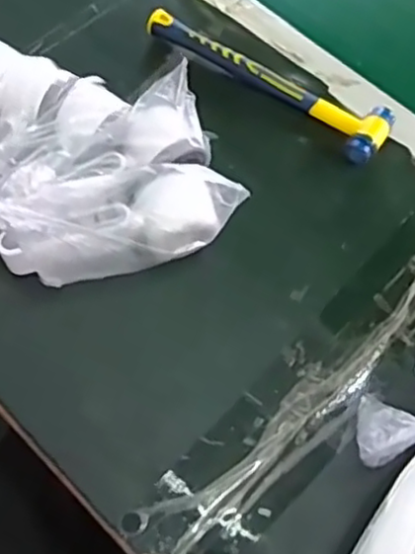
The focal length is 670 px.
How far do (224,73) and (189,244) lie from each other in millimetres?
188

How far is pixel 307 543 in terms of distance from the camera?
0.462 meters

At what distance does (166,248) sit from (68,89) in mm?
162

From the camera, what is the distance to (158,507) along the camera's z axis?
0.464 meters

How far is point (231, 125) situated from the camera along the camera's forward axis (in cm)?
60.1

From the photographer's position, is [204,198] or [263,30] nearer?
[204,198]

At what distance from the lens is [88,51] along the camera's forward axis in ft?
2.089

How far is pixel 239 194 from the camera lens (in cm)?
51.0

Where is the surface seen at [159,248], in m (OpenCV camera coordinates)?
(-0.037, -0.022, 0.512)

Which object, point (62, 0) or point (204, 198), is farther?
point (62, 0)

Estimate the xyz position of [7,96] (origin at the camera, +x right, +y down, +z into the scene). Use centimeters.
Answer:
(-16.3, -14.7, 53.5)

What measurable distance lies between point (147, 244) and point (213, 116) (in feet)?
0.514

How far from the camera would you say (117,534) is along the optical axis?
45.4 cm

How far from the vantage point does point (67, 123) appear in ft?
1.738

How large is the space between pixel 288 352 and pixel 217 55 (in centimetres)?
28.4

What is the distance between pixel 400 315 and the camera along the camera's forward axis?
536mm

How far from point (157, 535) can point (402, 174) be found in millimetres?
365

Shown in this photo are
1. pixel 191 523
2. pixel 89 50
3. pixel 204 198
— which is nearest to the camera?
pixel 191 523

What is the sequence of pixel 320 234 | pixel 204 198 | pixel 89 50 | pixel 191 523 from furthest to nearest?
pixel 89 50
pixel 320 234
pixel 204 198
pixel 191 523

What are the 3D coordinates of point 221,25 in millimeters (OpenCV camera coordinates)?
(13, -246, 654)

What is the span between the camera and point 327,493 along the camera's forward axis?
1.558 feet

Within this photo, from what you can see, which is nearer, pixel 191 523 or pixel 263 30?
pixel 191 523

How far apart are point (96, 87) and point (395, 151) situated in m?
0.268
